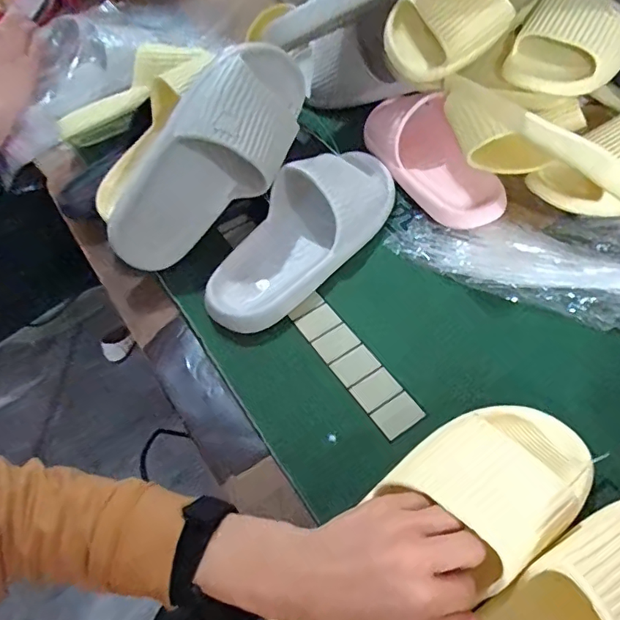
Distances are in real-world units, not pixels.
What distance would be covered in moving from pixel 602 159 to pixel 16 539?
20.64 inches

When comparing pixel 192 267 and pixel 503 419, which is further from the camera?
pixel 192 267

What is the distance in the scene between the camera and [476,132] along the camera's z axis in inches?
19.73

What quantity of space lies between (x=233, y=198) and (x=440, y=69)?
10.51 inches

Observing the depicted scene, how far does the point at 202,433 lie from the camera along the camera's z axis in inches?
17.37

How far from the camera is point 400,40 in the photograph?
55.8 centimetres

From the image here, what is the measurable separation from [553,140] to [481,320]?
0.182 metres

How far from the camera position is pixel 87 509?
1.045ft

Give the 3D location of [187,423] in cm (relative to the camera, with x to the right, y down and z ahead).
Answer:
(-10.9, 10.2, 45.0)

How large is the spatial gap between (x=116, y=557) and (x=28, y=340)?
3.609 feet

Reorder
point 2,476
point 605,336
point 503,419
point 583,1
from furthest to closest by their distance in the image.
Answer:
1. point 583,1
2. point 605,336
3. point 503,419
4. point 2,476

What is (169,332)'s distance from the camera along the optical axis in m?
0.506

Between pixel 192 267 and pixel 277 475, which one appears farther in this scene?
pixel 192 267

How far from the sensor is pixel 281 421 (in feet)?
1.438

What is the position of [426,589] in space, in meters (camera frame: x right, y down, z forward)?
(0.066, 0.159, 0.275)

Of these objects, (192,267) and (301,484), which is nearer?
(301,484)

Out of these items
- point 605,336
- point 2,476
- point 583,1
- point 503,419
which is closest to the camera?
point 2,476

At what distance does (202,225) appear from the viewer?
568 mm

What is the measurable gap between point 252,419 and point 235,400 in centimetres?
2.6

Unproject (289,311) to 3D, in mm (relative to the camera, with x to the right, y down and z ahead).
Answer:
(-20, 2, 498)

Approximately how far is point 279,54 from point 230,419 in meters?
0.369

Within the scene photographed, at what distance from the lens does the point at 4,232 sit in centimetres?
79.5

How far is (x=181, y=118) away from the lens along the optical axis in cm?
48.0
